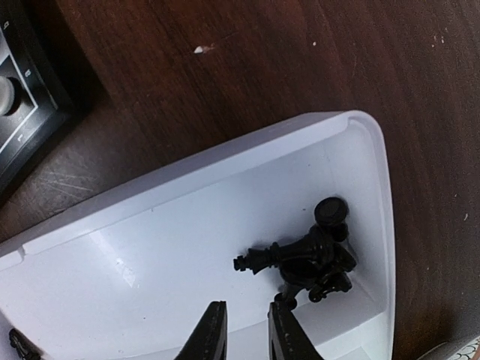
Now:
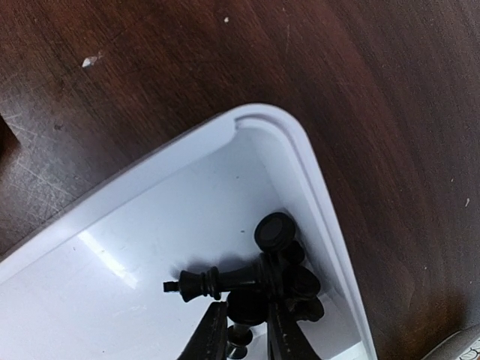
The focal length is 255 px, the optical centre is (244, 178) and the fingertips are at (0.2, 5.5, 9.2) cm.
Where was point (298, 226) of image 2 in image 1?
[347, 210]
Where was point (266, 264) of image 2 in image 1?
[320, 236]
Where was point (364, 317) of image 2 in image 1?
[393, 292]
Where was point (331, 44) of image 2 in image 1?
[382, 76]
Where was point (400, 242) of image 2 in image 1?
[411, 241]
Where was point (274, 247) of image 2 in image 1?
[329, 223]
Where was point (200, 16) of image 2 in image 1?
[296, 37]
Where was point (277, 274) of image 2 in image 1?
[329, 245]
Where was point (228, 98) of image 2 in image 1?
[309, 104]
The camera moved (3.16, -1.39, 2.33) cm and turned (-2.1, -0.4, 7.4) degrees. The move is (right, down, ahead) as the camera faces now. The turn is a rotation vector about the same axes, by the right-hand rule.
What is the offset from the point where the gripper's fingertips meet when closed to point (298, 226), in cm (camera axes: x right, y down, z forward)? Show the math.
Same point in image 1: (347, 210)
Lens distortion: too large to triangulate
Depth by eye ~ 9.3 cm
Right of the camera = (x - centre x) * depth / focal length = (298 - 244) * 9.3 / 255 = 2.0 cm
Down from the camera = (y - centre y) * depth / focal length = (226 - 178) * 9.3 / 255 = 1.8 cm
Offset = (right, down, depth) - fingertips = (2.0, 1.8, 9.3) - (0.2, 5.5, 9.2) = (1.8, -3.7, 0.1) cm
Is that point where the fingertips would close? no
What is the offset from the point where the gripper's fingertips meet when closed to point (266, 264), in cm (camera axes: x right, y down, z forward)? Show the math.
Same point in image 1: (320, 236)
Lens distortion: small
Corrected for the turn = (320, 236) rotated by (2.1, 0.4, -7.4) degrees = (328, 216)
Parallax in x = 328 - 266 = 62 px
Pixels from centre = 328 - 244 = 84 px
Depth = (focal length * move right - pixels from centre * move ahead) / parallax = (255 * 3.16 - 84 * 2.33) / 62 = (805.8 - 195.72) / 62 = 610.08 / 62 = 9.8 cm
Right of the camera ~ 0.9 cm
Down from the camera ~ 3.5 cm
Offset = (right, down, depth) - fingertips = (0.9, 3.5, 9.8) - (0.2, 5.5, 9.2) = (0.7, -2.0, 0.6) cm
Is that point where the fingertips would close? maybe
